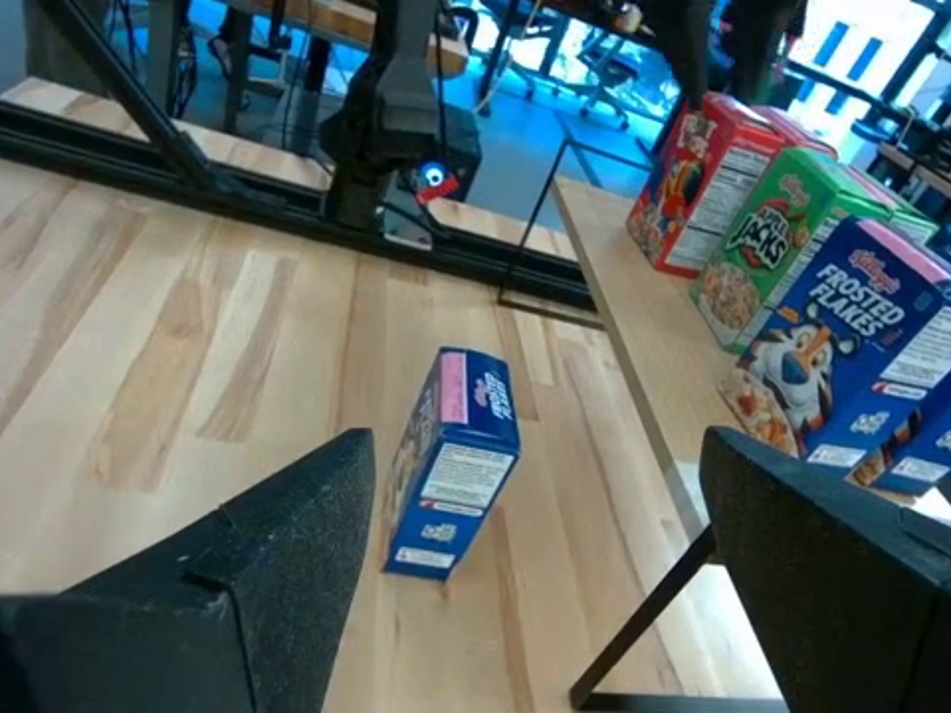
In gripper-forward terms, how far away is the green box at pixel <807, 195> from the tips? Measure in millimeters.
Estimated 301 mm.
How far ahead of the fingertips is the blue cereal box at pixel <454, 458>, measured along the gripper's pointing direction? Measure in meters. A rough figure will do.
Something like 0.19 m.
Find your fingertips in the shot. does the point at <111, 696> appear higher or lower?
In the shot, the point at <111, 696> appears lower than the fingertips.
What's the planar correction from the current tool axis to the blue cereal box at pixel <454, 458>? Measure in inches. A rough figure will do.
The alignment correction needed for the blue cereal box at pixel <454, 458> in the tool frame is 1 in left and 4 in down.
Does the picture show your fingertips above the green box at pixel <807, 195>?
No.
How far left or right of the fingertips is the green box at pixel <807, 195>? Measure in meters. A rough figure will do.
Roughly 0.18 m right for the green box at pixel <807, 195>.
